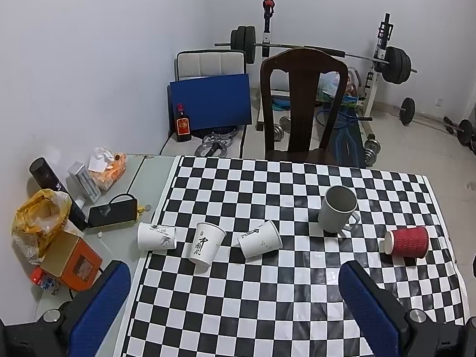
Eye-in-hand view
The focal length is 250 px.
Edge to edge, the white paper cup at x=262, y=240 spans 2 inches.
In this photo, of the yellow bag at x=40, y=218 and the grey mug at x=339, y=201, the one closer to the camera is the yellow bag.
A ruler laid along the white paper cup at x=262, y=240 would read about 3 inches.
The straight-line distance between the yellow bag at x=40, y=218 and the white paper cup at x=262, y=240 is 20 inches.
